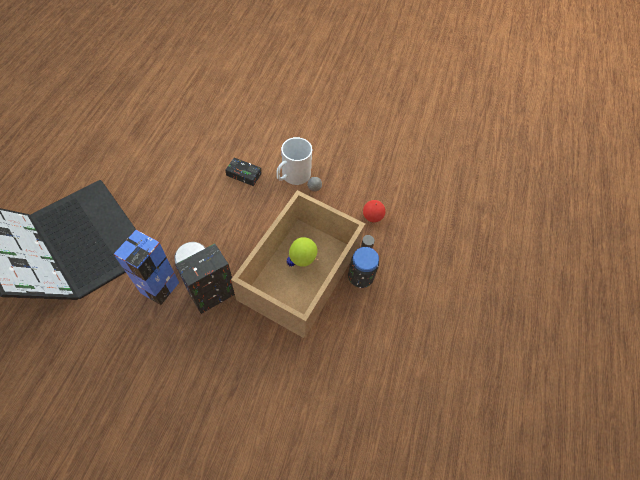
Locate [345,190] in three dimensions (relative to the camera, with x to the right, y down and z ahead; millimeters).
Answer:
(75, -146, 1368)

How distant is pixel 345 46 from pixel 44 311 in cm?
130.1

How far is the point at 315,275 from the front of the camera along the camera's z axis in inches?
47.97

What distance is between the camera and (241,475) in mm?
976

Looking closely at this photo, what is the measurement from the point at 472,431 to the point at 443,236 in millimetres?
512

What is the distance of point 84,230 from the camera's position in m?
1.241

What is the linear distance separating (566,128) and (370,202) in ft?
2.550

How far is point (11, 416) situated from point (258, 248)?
25.50 inches

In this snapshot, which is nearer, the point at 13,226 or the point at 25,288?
the point at 25,288

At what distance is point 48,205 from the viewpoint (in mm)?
1275

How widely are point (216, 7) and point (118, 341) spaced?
1320 millimetres

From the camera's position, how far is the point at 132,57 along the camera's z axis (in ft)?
5.285

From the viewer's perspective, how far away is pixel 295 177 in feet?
4.391

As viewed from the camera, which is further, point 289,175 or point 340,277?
point 289,175

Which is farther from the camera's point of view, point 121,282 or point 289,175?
point 289,175

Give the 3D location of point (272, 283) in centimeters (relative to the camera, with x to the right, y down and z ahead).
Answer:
(-12.3, 11.3, 120.0)

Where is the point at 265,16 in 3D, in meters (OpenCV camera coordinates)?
(-0.208, -0.851, 1.765)

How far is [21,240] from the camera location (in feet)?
3.769

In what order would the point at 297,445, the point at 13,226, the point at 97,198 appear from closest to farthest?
the point at 297,445, the point at 13,226, the point at 97,198

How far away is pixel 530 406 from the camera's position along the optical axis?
3.540 feet

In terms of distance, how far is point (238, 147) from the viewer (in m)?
1.430

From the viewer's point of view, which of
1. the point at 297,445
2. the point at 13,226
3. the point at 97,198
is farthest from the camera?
the point at 97,198

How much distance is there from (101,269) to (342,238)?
24.78 inches
